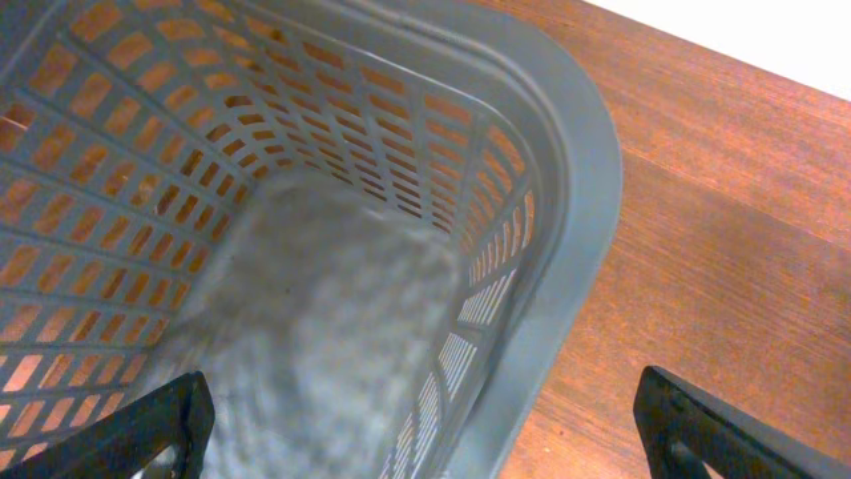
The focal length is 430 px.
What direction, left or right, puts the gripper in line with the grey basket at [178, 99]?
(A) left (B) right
A
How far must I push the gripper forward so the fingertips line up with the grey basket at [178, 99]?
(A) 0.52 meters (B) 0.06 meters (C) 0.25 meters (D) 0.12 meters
C
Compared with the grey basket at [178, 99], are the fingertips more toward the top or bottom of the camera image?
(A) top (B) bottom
B
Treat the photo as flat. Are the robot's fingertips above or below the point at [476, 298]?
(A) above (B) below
B
